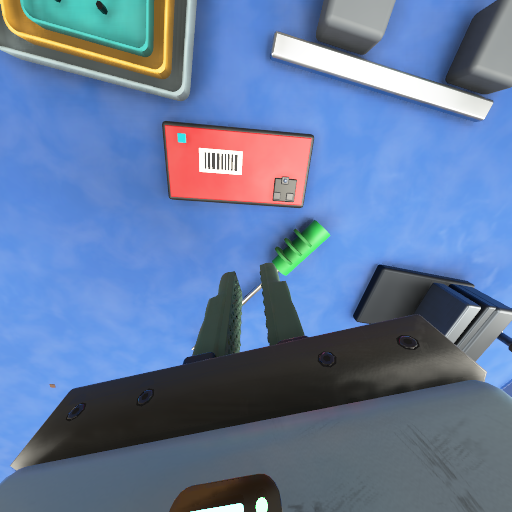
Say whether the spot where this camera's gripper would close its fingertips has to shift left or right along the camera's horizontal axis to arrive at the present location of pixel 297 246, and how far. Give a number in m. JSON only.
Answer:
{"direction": "right", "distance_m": 0.051}

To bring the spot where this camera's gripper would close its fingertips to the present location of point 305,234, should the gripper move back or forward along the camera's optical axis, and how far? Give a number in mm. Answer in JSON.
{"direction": "forward", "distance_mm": 84}

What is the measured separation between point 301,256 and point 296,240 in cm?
1.9

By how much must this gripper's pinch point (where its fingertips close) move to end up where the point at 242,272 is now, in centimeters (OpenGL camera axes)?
(-1.4, -0.5, -12.2)

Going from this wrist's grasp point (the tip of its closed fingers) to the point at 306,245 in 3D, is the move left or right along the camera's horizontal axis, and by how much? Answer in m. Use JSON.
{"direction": "right", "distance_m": 0.061}

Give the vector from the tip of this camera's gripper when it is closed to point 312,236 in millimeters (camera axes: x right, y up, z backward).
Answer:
(67, 39, -80)

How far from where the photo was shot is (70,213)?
23.4cm

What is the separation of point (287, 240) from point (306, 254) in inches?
1.12

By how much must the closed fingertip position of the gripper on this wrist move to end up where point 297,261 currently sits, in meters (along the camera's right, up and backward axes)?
(0.052, 0.011, -0.091)

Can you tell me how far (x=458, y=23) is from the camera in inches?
7.21

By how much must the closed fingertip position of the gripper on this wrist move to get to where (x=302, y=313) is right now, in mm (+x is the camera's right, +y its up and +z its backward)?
(72, -67, -154)

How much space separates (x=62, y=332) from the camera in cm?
30.1

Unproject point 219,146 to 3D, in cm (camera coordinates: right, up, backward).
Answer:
(-3.6, 10.8, -20.5)

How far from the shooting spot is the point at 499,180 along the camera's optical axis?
240 mm

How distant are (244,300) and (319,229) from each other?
129 millimetres

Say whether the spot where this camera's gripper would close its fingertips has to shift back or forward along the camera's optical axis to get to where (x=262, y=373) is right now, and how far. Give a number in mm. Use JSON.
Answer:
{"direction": "back", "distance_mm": 97}

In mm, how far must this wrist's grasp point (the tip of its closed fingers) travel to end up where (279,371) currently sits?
99

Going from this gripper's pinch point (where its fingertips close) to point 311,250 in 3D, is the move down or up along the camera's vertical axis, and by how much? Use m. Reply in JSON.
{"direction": "up", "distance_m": 0.023}

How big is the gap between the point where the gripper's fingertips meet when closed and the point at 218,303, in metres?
0.04

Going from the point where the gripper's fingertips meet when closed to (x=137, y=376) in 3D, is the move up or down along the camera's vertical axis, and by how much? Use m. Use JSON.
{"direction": "down", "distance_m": 0.020}
